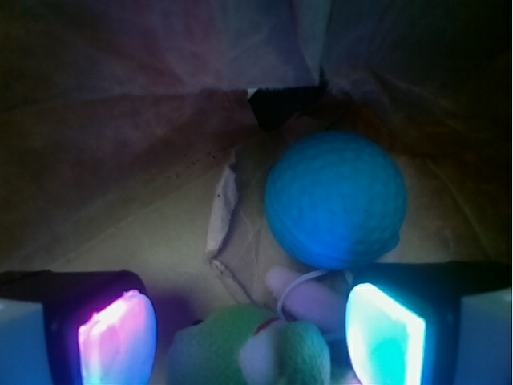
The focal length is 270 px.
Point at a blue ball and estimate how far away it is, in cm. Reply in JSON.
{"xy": [335, 188], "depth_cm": 6.6}
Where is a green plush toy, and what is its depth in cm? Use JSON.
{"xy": [243, 345], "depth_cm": 5.5}
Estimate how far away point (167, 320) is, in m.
0.09
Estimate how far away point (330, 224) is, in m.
0.07
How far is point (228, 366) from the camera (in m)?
0.05
